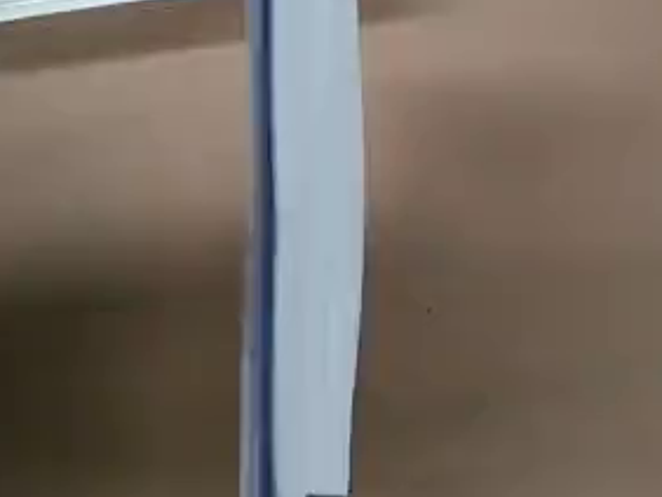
Q: So how far away from us is point (585, 188) in this picture (meters)? Digits only.
A: 0.543
Q: So how far away from us is point (48, 472) in this picture (meters)? Digits only.
A: 0.586
Q: So how far away from us is point (228, 132) in this picture (meters)? Digits only.
A: 0.529
